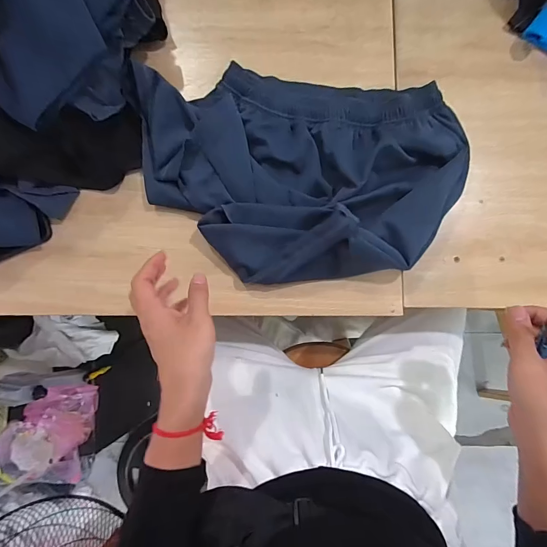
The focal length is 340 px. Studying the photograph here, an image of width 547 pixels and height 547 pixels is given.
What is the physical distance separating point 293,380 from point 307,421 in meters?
0.085

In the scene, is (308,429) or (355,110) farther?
(355,110)

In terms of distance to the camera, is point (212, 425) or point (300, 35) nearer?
point (212, 425)

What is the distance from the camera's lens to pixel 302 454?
1.349 feet

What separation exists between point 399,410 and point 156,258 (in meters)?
0.401

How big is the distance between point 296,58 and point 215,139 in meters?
0.203

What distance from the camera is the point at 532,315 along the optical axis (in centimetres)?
36.0

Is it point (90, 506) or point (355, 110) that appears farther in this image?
point (90, 506)

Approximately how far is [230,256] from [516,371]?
366mm

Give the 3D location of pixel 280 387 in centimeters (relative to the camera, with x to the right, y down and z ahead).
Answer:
(1.1, 17.3, 51.3)

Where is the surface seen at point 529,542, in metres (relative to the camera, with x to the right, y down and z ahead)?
(0.267, 0.281, 0.340)

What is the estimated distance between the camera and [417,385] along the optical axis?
20.08 inches

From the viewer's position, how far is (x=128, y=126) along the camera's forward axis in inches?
21.51

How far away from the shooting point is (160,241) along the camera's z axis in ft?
1.729

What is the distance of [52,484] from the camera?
1.118 metres

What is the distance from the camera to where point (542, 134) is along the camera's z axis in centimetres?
51.3

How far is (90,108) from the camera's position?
1.580 ft

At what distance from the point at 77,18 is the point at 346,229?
0.434 metres

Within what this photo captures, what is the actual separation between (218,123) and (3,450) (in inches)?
31.54

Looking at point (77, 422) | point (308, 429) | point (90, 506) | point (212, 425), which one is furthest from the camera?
point (77, 422)

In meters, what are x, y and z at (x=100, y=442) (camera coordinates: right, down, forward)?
(-0.429, 0.422, 0.860)

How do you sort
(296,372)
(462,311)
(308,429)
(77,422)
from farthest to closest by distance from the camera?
(77,422) > (462,311) > (296,372) > (308,429)

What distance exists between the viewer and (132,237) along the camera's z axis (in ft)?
1.721
